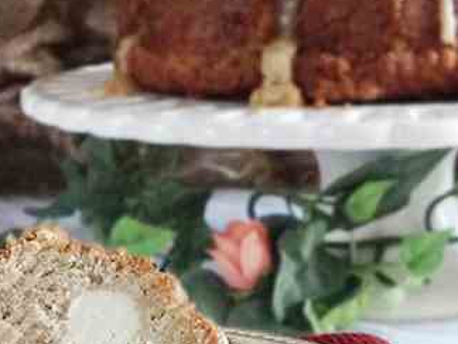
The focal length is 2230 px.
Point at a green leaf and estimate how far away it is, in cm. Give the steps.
Location: (386, 172)
Edges: (337, 204), (448, 152)
Apparent size = sqrt((448 - 337)^2 + (204 - 152)^2) = 123 px
Physical size ≈ 4.9 cm
Depth = focal length * physical size / apparent size = 2230 * 4.9 / 123 = 88.8 cm
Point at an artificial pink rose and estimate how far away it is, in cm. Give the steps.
Location: (243, 254)
Edges: (241, 289), (246, 221)
Apparent size = sqrt((246 - 241)^2 + (289 - 221)^2) = 68 px
Physical size ≈ 2.7 cm
Depth = focal length * physical size / apparent size = 2230 * 2.7 / 68 = 88.5 cm
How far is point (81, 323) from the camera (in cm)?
68.4
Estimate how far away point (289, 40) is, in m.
0.894
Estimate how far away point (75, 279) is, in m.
0.699
